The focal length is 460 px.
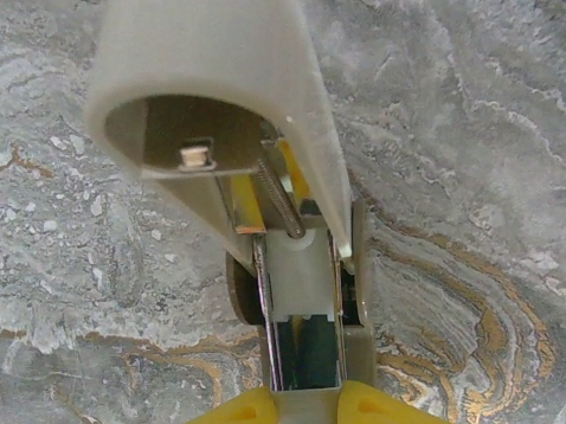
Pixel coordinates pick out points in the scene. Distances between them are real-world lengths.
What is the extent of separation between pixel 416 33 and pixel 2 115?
0.11 m

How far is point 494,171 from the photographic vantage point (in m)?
0.10

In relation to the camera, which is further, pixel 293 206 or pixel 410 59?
pixel 410 59

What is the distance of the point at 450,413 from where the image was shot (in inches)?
4.23

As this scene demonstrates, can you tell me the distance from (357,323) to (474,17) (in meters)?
0.07

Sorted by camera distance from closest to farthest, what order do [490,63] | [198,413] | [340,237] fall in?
[340,237]
[490,63]
[198,413]

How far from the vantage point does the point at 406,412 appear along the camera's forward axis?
7.5 centimetres

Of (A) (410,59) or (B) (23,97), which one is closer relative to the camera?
(A) (410,59)

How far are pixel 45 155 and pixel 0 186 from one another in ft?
0.06

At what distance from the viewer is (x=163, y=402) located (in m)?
0.12

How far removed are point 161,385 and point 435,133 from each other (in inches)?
3.78

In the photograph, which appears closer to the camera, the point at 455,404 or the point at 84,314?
the point at 455,404

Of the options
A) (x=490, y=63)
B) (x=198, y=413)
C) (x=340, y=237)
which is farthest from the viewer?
(x=198, y=413)

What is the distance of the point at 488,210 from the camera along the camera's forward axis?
0.10 m

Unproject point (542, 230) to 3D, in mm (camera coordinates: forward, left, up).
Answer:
(100, -58, -4)

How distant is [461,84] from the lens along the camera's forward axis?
3.99 inches

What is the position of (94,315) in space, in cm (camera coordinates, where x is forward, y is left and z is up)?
(12.8, 5.2, -2.9)

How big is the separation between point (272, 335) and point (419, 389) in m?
0.04

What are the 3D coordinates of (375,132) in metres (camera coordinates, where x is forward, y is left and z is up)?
(0.106, -0.021, 0.018)

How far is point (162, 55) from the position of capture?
4.0 centimetres

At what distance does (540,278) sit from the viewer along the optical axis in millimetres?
100

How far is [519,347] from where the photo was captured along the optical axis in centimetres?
10.3

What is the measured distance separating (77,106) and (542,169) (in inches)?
4.50
